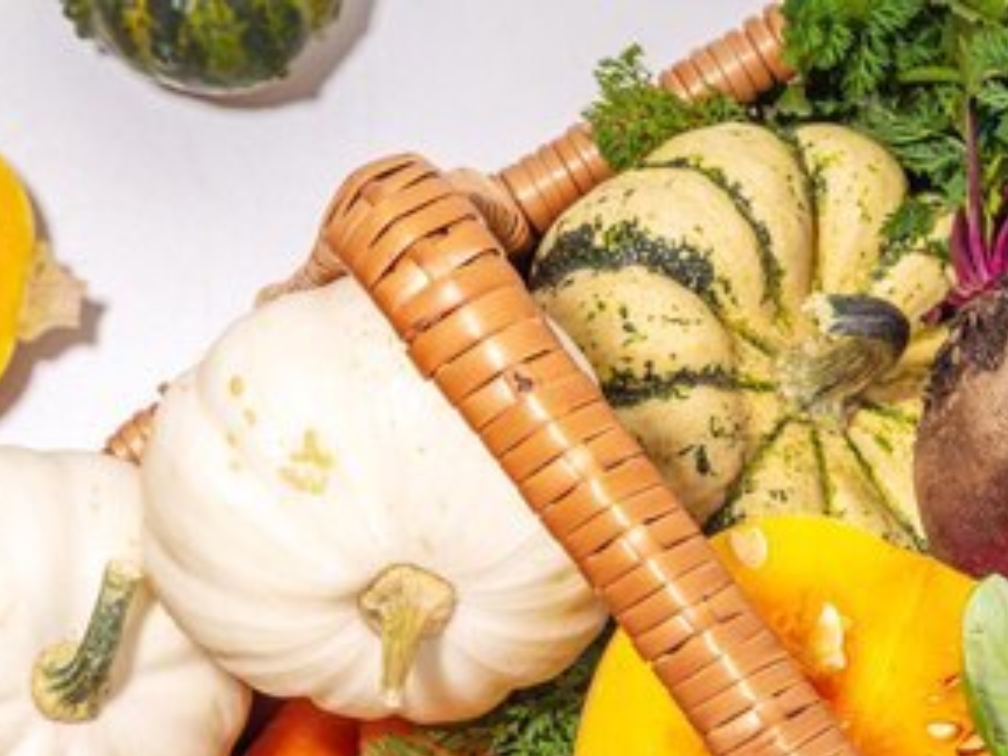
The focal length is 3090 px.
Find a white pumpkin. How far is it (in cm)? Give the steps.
Position in the image: (351, 523)
Edges: (190, 372), (533, 684)
Apparent size = √((533 − 190)² + (684 − 372)²) = 464 px
Actual size ≈ 9.4 cm
Depth = focal length × actual size / apparent size = 3090 × 9.4 / 464 = 62.6 cm
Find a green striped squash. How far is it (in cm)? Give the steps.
Position in the image: (761, 320)
Edges: (645, 159), (918, 537)
Apparent size = √((918 − 645)² + (537 − 159)²) = 466 px
Actual size ≈ 10.2 cm
Depth = focal length × actual size / apparent size = 3090 × 10.2 / 466 = 67.6 cm
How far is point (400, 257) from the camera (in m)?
0.564
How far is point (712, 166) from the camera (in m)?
0.674
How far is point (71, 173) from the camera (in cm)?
76.9
